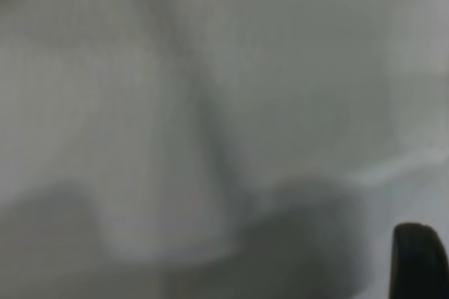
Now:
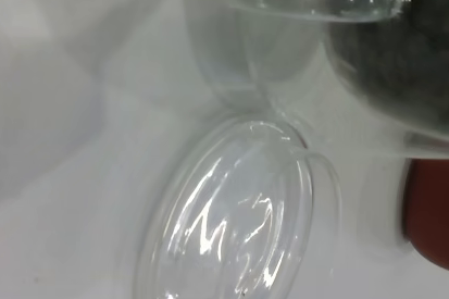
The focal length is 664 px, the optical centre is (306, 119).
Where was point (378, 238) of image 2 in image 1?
out of view
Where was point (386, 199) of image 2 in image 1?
out of view
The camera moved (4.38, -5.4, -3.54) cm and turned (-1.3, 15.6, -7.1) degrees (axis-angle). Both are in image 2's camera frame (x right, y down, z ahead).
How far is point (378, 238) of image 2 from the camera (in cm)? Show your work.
Same point in image 1: out of view, so can't triangulate
Depth ≈ 36.3 cm
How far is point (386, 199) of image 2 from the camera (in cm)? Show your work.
Same point in image 1: out of view, so can't triangulate
Depth ≈ 36.0 cm
